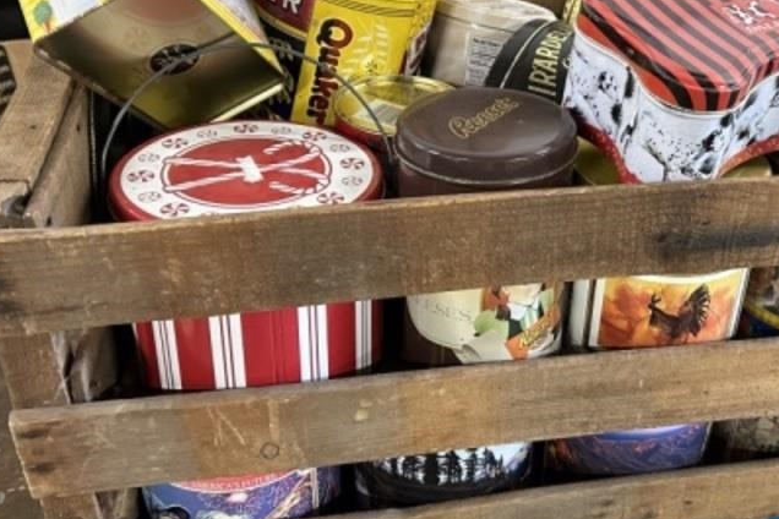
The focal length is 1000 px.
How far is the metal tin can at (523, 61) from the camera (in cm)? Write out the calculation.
Endpoints: (555, 18), (538, 95)
True size ~ 8.1 cm
Size in the image = sqrt((555 - 538)**2 + (95 - 18)**2) = 79 px
Distance = focal length * true size / size in the image = 1000 * 8.1 / 79 = 102.5 cm
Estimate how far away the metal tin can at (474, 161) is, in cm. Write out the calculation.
Endpoints: (485, 87), (485, 363)
True size ~ 24.6 cm
Size in the image = 363 - 87 = 276 px
Distance = focal length * true size / size in the image = 1000 * 24.6 / 276 = 89.1 cm
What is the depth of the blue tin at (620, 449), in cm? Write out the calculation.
Endpoints: (550, 461), (708, 443)
True size ~ 16.3 cm
Size in the image = sqrt((708 - 550)**2 + (461 - 443)**2) = 159 px
Distance = focal length * true size / size in the image = 1000 * 16.3 / 159 = 102.5 cm
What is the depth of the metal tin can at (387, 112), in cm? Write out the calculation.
Endpoints: (434, 79), (370, 149)
True size ~ 9.5 cm
Size in the image = sqrt((434 - 370)**2 + (149 - 79)**2) = 95 px
Distance = focal length * true size / size in the image = 1000 * 9.5 / 95 = 100.0 cm
